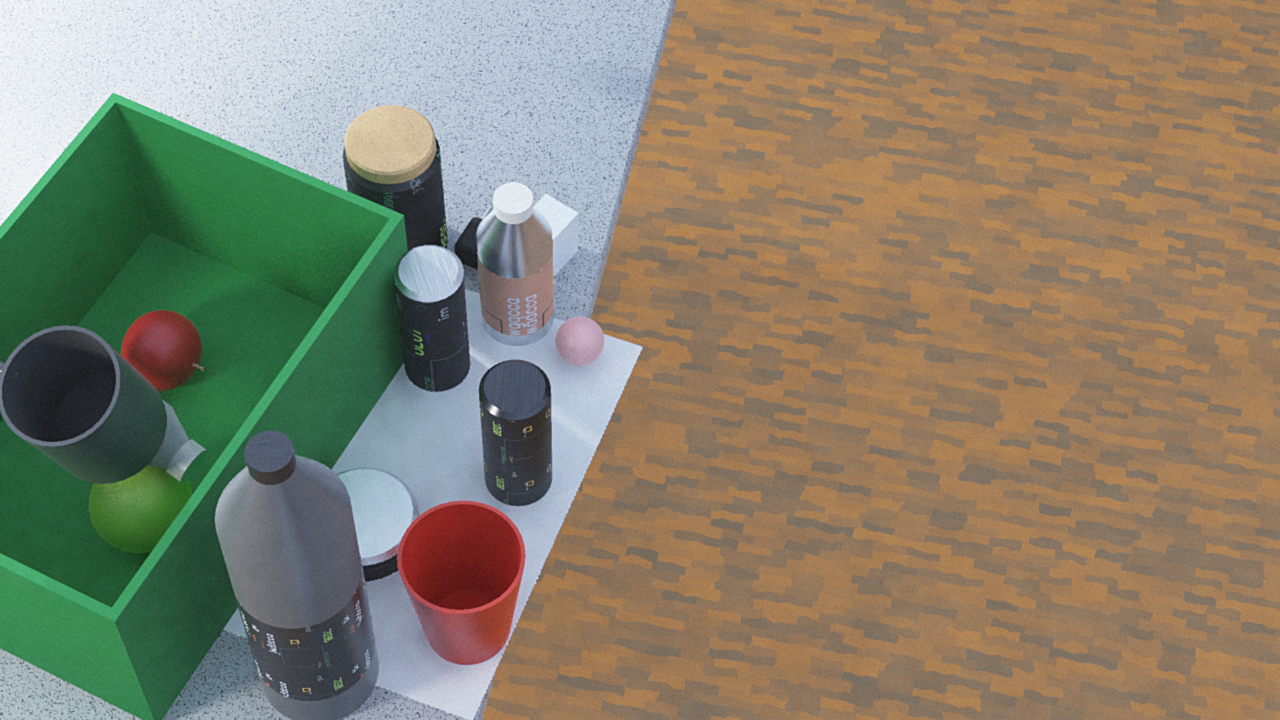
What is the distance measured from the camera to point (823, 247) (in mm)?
2887

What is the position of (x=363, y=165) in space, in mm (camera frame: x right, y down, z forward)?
(-215, -151, 1653)

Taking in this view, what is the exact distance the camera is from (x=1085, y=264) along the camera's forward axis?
288.2 cm

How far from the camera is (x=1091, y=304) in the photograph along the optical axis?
284.5cm

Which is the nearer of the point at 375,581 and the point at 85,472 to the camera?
the point at 85,472

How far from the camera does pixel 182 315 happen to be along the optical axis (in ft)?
5.522

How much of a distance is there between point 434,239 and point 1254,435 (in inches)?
55.04

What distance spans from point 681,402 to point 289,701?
50.22 inches

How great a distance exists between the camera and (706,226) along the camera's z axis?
9.519ft

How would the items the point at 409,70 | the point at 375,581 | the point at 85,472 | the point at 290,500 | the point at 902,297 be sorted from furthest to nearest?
the point at 902,297 → the point at 409,70 → the point at 375,581 → the point at 85,472 → the point at 290,500

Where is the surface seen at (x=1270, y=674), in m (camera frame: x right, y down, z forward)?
(0.757, 0.378, 2.549)

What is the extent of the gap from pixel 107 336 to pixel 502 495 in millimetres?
360

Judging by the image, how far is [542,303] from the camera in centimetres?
169.8

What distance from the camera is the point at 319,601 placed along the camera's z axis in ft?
4.578

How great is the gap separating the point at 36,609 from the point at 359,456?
0.304 metres

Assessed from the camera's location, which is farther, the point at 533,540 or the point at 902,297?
the point at 902,297

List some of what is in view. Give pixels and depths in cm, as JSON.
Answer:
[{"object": "jar", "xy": [399, 169], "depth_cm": 165.1}, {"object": "bottle", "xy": [298, 581], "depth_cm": 136.3}]

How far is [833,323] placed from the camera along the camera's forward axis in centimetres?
281.7
